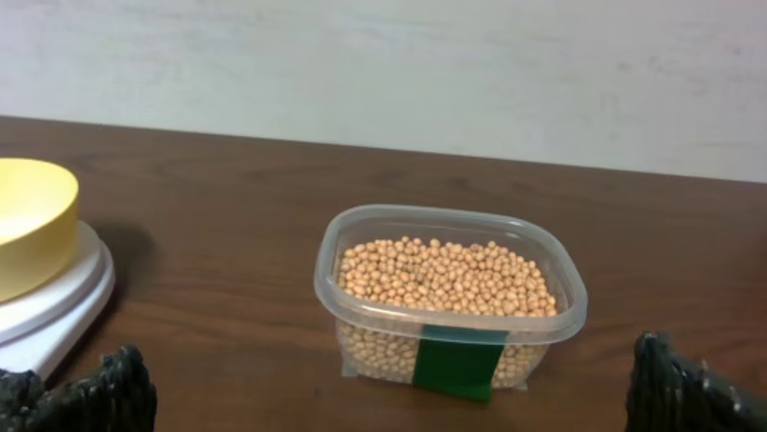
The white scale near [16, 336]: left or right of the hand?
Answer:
left
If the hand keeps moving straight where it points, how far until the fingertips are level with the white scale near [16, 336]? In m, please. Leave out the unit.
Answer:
0.148
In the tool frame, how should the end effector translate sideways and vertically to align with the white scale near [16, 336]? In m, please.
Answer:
0.210 to the left; 0.101 down
